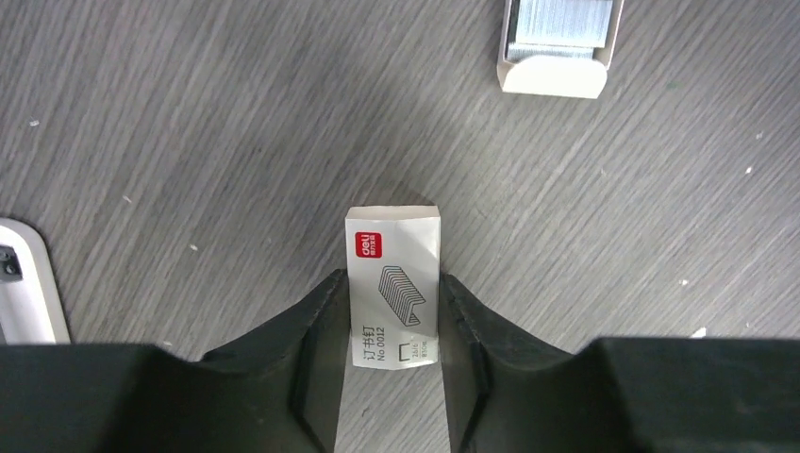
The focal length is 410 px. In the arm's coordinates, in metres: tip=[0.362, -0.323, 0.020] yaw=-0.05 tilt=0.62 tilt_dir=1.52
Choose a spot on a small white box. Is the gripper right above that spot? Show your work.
Small white box: at (392, 231)
Spot straight below the gripper: (393, 277)
Gap right in the image: about 0.000 m
Gap up in the image: about 0.022 m
Image right, in the arm's axes = (cos(yaw), sin(yaw)) = (cos(-0.05), sin(-0.05)) = (0.999, -0.050)
Image up, in the arm's axes = (-sin(yaw), cos(yaw)) = (0.050, 0.999)
Move = gap right * image right + gap up * image up = 0.000 * (0.999, -0.050) + 0.022 * (0.050, 0.999) = (0.001, 0.022) m
New position = tip + move = (0.362, -0.323) + (0.001, 0.022) = (0.363, -0.301) m
Distance to move = sqrt(0.001^2 + 0.022^2) = 0.022 m
Lined up (within 0.02 m)? 0.022 >= 0.02, so no
